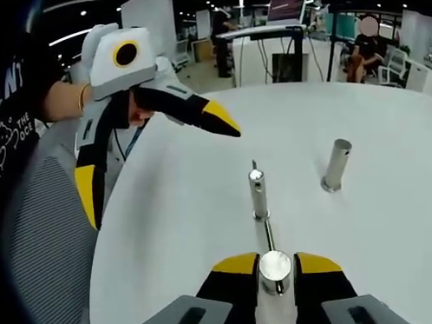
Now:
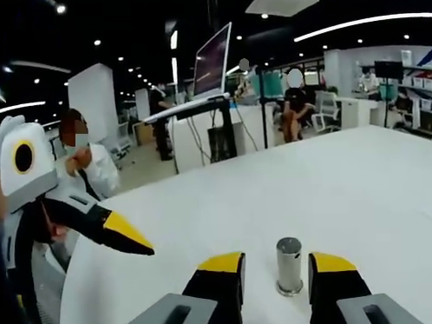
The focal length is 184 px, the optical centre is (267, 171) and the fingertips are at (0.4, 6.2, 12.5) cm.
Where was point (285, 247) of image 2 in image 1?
[340, 144]
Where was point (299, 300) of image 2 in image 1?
[337, 197]
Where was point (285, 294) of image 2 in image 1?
[327, 189]
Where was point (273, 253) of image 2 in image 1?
[329, 149]
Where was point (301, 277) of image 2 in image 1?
[341, 181]
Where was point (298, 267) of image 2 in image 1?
[343, 167]
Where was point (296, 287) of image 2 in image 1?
[334, 187]
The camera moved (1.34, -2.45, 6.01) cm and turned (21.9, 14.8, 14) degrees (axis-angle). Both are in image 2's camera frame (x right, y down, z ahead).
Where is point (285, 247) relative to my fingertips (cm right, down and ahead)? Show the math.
Same point in image 1: (340, 144)
Lens distortion: too large to triangulate
Depth by eye ≈ 12.8 cm
Right of the camera ≈ 1.3 cm
Down from the camera ≈ 5.6 cm
From the fingertips = (right, down, depth) - fingertips = (1.3, 5.6, 12.8) - (0.4, 6.2, 12.5) = (0.9, -0.6, 0.3) cm
Between the fingers? yes
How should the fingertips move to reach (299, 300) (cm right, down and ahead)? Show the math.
Same point in image 1: (337, 197)
Lens distortion: too large to triangulate
Depth by eye ≈ 13.9 cm
Right of the camera ≈ 2.9 cm
Down from the camera ≈ 12.0 cm
From the fingertips = (right, down, depth) - fingertips = (2.9, 12.0, 13.9) - (0.4, 6.2, 12.5) = (2.5, 5.8, 1.4) cm
Between the fingers? no
